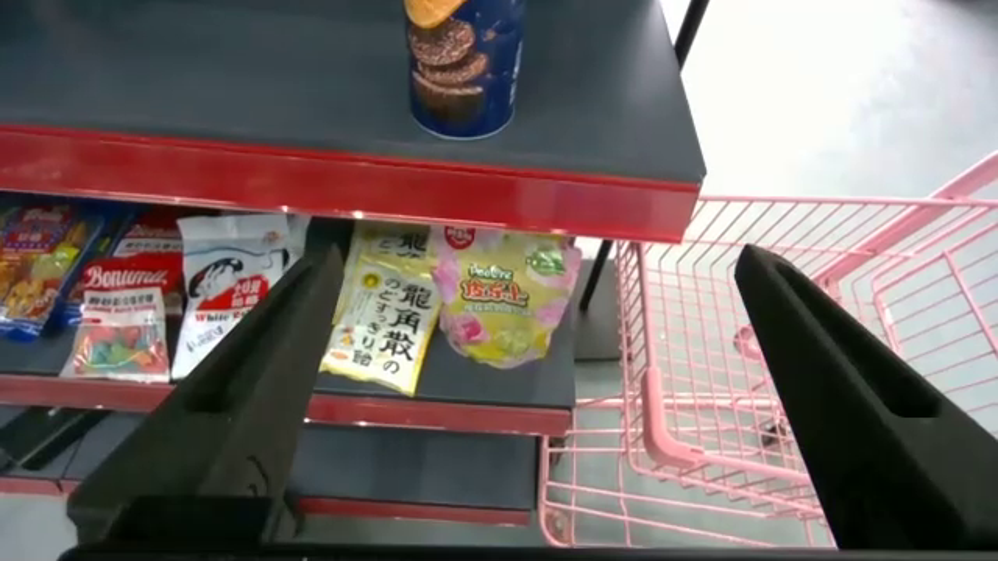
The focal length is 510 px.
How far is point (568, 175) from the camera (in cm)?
30.5
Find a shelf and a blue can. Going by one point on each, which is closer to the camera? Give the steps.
Shelf: at (312, 164), depth ~ 29.9 cm
Blue can: at (462, 64), depth ~ 26.3 cm
Depths: 26.3 < 29.9
Answer: blue can
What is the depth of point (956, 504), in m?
0.064
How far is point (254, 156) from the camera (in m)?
0.297
